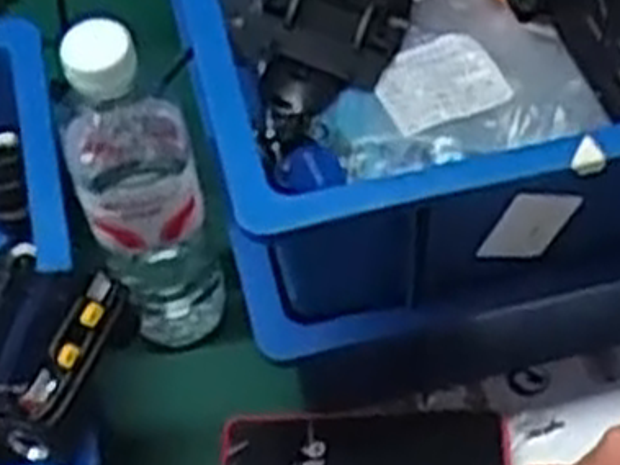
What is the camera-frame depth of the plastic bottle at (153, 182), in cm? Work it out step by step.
Opposite edges: (90, 16), (190, 349)
Real span parallel to the image plane ≈ 18.5 cm
Span in pixels = sqrt((190 - 90)^2 + (349 - 16)^2) = 348 px
Focal length ≈ 1270 px
Distance = focal length * real span / span in pixels = 1270 * 18.5 / 348 = 67.5 cm
